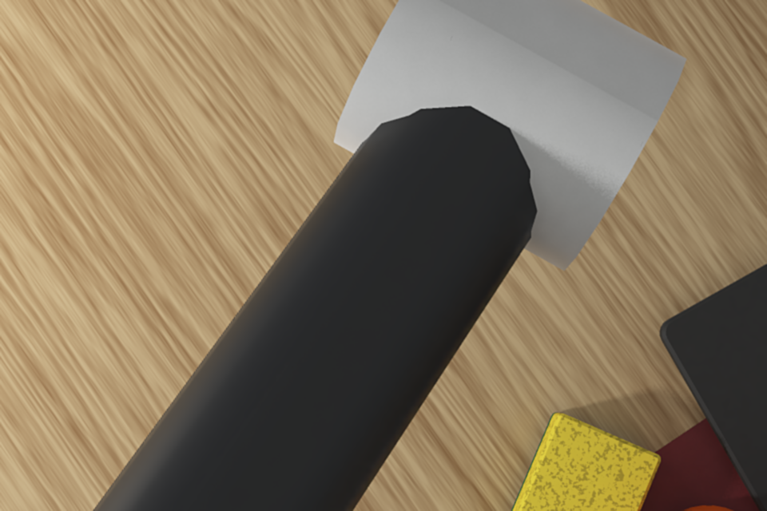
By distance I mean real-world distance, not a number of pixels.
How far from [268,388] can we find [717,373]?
1.761 ft

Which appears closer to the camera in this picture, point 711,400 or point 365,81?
point 365,81

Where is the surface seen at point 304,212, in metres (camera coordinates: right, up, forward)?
(-0.049, 0.027, 0.934)

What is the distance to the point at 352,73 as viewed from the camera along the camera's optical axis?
0.941m

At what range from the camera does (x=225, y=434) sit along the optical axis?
42.5 centimetres

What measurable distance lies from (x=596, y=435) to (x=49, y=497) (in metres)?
0.335

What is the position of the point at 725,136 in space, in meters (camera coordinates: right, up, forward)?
(0.214, 0.075, 0.938)

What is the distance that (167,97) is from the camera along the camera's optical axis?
3.083ft

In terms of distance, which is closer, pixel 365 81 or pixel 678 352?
pixel 365 81

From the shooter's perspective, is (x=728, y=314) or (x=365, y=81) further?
(x=728, y=314)

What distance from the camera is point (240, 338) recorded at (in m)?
0.446

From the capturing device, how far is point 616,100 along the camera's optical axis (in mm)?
470

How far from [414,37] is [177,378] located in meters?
0.495

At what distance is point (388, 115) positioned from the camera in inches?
18.96

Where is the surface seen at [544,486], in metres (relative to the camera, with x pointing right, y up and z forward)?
(0.095, -0.136, 0.885)

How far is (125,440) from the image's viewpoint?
922 mm

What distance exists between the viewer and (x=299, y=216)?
93.3 centimetres

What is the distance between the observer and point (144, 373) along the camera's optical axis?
925 mm

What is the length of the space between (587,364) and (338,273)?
502mm

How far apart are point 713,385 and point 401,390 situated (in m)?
0.504

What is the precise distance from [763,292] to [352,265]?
52.7 cm
